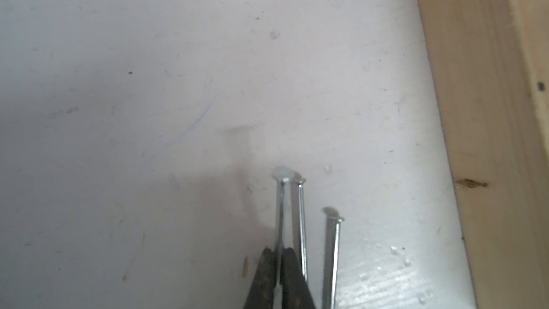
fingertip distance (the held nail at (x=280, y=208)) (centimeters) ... 2.0
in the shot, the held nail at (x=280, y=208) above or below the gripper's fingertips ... above
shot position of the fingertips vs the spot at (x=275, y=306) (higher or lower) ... higher
